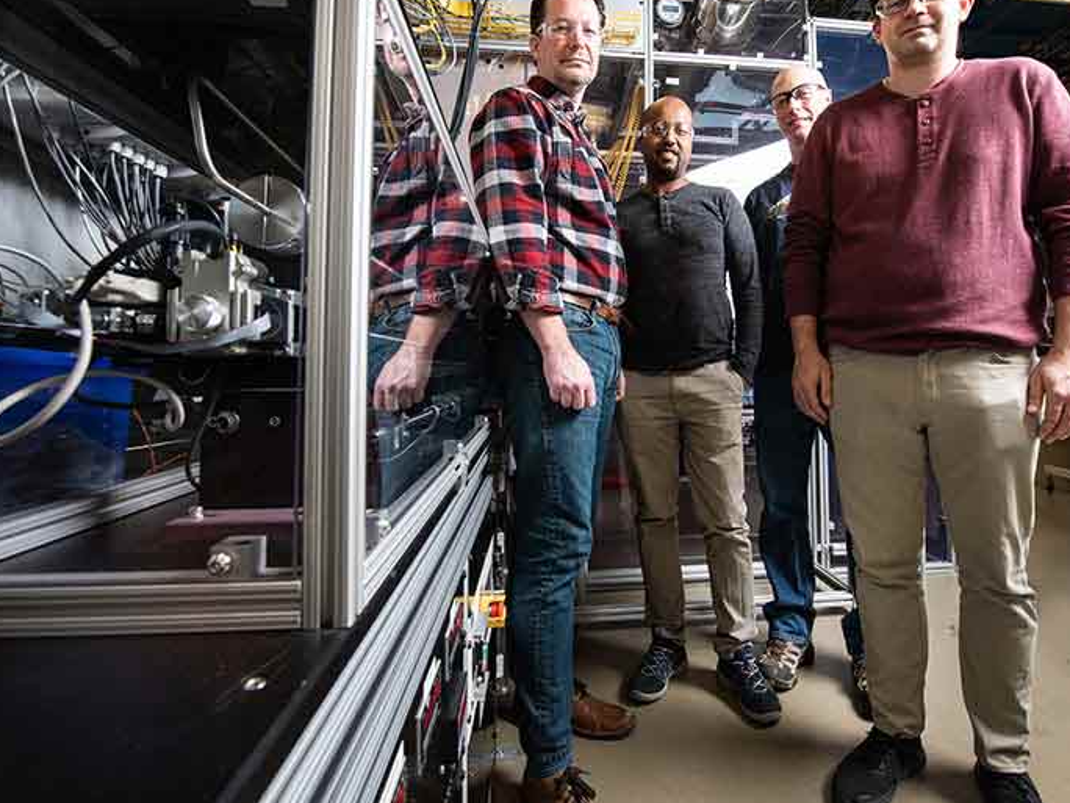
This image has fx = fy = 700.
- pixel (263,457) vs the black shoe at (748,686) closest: Pixel (263,457).
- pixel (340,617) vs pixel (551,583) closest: Pixel (340,617).
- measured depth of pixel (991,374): 115.6 centimetres.
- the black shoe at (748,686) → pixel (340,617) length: 116.1 centimetres.
